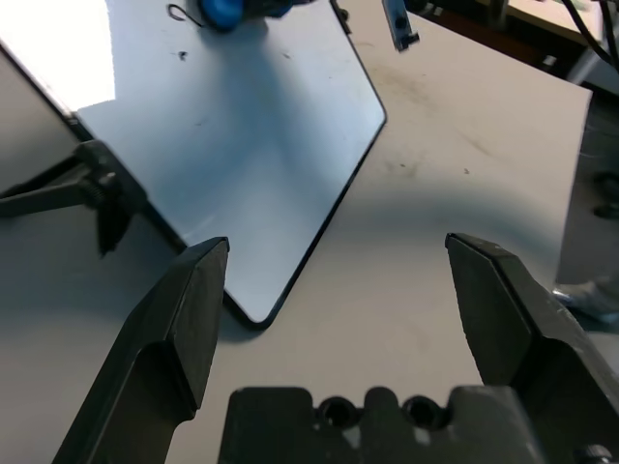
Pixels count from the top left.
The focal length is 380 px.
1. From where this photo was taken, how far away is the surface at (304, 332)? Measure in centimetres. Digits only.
9.7
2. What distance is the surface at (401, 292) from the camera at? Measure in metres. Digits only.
0.112
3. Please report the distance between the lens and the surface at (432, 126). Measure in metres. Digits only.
0.183
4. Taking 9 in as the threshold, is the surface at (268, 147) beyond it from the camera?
No
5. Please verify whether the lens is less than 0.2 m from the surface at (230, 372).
Yes
